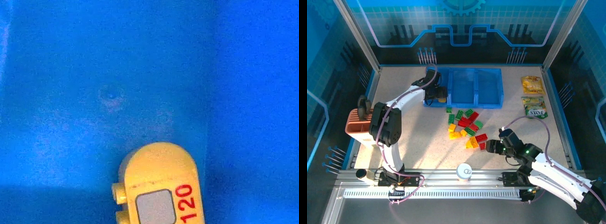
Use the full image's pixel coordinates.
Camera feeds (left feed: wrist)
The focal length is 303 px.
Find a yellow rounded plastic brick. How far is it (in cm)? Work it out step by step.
Pixel: (161, 205)
Edge pixels: (122, 210), (201, 199)
Size in pixels = sqrt((201 - 122)**2 + (210 - 199)**2) = 80 px
Actual size ~ 4.1 cm
Distance from the camera = focal length * actual size / size in pixels = 303 * 4.1 / 80 = 15.5 cm
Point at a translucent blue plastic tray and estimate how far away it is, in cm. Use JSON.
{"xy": [108, 76], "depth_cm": 18.1}
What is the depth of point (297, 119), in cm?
11.0
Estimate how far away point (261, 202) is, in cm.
12.9
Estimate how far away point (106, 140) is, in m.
0.178
